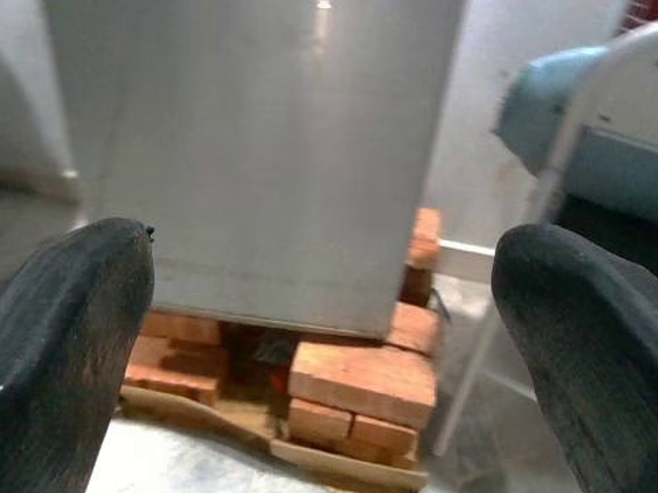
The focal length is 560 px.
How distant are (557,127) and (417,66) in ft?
0.631

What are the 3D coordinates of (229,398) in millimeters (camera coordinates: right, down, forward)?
(-167, 252, 936)

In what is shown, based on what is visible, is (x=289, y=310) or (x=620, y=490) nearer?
(x=620, y=490)

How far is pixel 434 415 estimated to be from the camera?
36.19 inches

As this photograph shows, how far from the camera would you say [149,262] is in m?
0.101

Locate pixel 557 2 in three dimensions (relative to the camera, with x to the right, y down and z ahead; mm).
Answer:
(360, -387, 887)

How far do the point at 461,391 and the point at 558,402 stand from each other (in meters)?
0.800

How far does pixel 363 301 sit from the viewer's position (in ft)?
2.568

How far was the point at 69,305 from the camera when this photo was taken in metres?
0.066

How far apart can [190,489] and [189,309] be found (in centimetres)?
26.7

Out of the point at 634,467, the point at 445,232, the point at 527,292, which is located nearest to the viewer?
the point at 634,467

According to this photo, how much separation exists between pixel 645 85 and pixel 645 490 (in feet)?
1.818

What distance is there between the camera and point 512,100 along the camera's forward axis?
2.226ft

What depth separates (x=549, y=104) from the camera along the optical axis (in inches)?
25.05

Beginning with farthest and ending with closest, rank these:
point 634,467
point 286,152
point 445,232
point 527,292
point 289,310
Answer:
point 445,232, point 289,310, point 286,152, point 527,292, point 634,467

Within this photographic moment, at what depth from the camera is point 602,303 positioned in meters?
0.076

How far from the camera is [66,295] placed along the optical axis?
6.7cm

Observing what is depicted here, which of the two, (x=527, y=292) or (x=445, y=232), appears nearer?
(x=527, y=292)

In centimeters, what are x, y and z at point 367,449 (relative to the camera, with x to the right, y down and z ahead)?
(5.4, 29.9, 84.4)

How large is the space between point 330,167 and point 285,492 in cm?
50.1

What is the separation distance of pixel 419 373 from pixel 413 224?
23.5cm

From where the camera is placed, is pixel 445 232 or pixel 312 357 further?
pixel 445 232

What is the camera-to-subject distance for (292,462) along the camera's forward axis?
0.870 m
